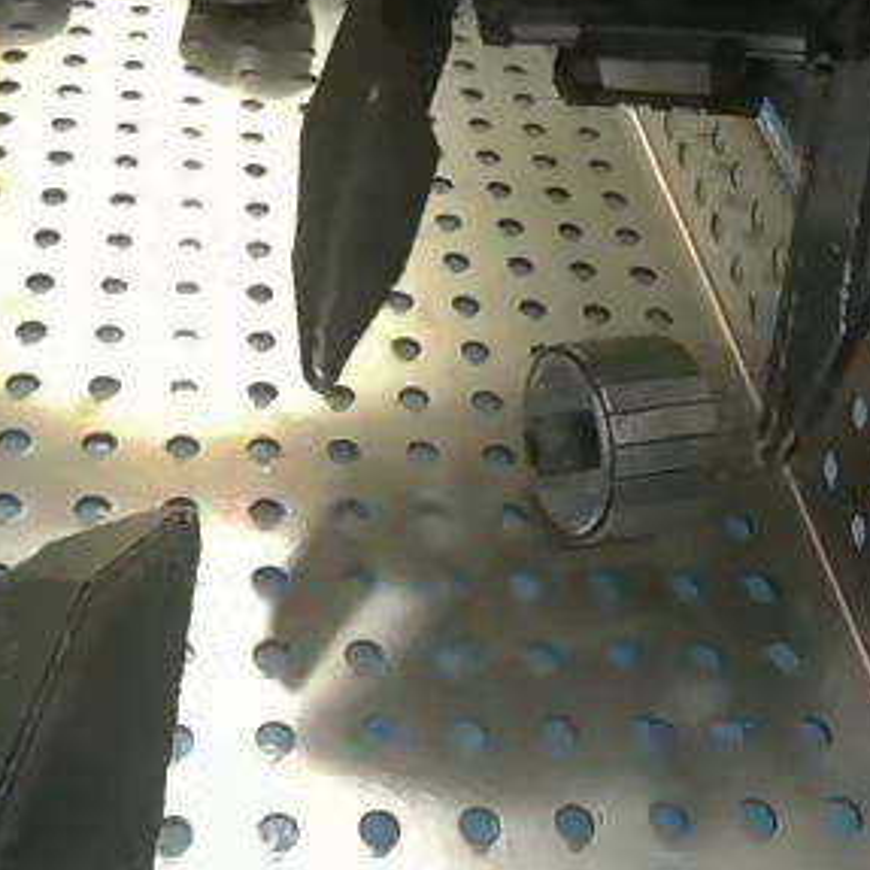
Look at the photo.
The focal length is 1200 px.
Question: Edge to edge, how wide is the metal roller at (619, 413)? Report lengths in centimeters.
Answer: ~3.6cm

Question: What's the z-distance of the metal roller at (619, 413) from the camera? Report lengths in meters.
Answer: ~0.212m

